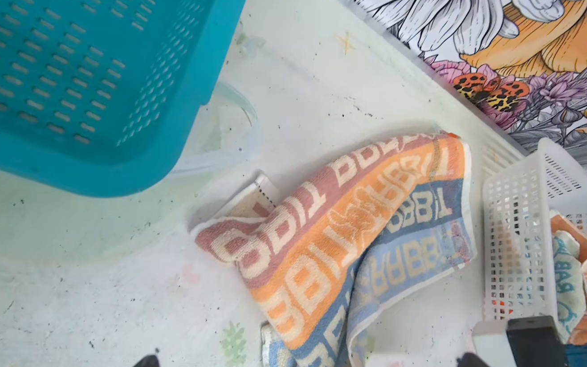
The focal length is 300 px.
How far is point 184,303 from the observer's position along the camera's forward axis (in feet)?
0.78

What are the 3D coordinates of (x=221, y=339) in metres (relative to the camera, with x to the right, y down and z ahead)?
(-0.059, 0.120, 0.244)

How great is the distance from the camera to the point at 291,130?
1.059 ft

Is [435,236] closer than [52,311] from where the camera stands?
No

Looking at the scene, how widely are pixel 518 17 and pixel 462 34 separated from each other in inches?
2.81

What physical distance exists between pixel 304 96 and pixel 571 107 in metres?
0.55

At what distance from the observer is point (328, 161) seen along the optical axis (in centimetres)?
34.1

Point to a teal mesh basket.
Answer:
[33, 61]

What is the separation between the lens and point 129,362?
0.691 feet

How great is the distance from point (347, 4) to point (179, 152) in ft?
1.23

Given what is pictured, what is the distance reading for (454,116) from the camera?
505mm

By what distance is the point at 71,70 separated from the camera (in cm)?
22.8

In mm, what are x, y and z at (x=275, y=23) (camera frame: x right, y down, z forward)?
(-19, -161, 338)

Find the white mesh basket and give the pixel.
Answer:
(515, 231)

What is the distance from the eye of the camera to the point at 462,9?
423 millimetres

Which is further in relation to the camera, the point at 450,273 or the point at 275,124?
the point at 450,273

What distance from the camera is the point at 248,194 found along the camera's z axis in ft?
0.93

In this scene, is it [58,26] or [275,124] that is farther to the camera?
[275,124]

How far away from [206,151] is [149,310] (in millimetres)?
126
